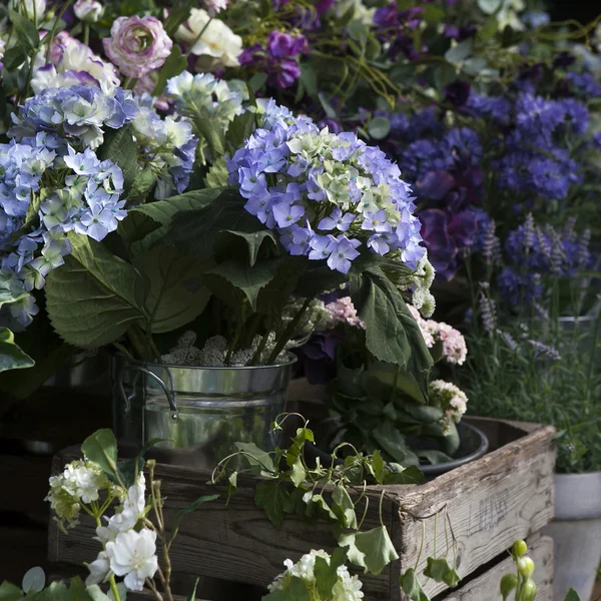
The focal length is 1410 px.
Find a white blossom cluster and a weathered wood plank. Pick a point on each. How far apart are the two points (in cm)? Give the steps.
White blossom cluster: at (219, 353), depth ≈ 127.2 cm
Weathered wood plank: at (483, 505), depth ≈ 132.1 cm
Difference across the image ≈ 28.4 cm
Depth difference = 132.1 − 127.2 = 4.9 cm
Total distance = √(difference across the image² + depth difference²) = √(28.4² + 4.9²) = 28.8 cm
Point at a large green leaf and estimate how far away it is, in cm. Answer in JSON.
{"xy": [390, 325], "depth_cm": 118.2}
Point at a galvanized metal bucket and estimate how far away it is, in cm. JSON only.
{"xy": [197, 408], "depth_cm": 123.1}
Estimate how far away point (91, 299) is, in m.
1.21
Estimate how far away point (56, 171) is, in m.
1.21
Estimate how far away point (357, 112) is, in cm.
182.6
